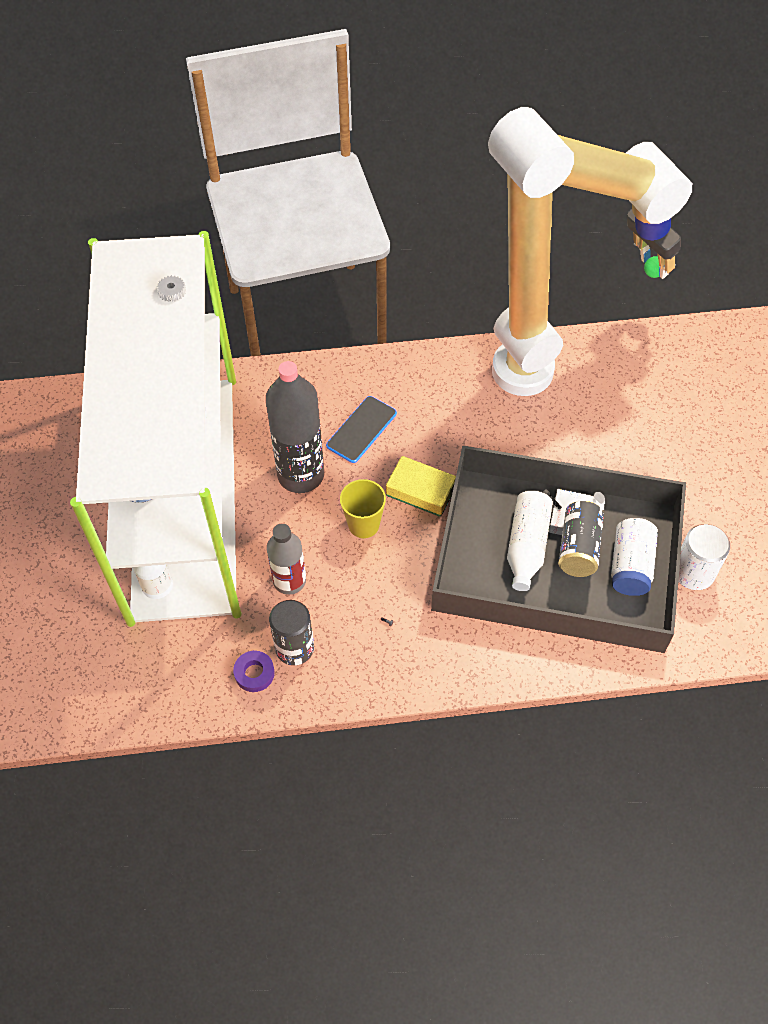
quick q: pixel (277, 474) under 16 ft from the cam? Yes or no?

Yes.

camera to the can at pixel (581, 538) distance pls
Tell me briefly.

Close to 6.2 ft.

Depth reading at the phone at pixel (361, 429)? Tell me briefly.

7.0 ft, roughly.

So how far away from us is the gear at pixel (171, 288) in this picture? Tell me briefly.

Roughly 5.9 ft from the viewpoint.

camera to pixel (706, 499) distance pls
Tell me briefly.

It's 6.8 ft away.

